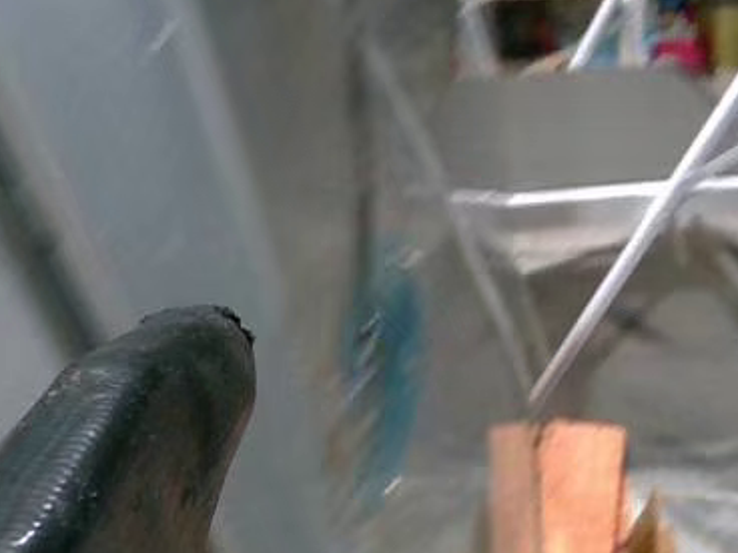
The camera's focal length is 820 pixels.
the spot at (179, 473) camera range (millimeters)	80
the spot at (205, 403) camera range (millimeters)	87
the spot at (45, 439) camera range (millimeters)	70
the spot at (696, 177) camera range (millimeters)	812
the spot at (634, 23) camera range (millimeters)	1114
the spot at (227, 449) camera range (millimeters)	95
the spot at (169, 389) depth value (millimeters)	79
